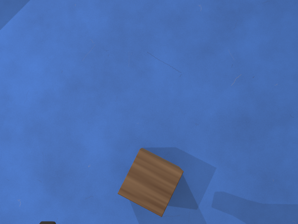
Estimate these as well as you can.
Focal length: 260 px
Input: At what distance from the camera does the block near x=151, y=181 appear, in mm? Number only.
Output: 218
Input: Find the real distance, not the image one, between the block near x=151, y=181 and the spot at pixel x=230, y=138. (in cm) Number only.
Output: 9.8
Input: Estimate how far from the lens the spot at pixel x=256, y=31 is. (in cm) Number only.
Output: 27.4
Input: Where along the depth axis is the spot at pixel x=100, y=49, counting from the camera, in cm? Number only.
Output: 27.6
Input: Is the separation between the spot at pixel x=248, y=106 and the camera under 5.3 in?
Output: nope
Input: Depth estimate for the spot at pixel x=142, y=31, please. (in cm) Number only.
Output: 27.7
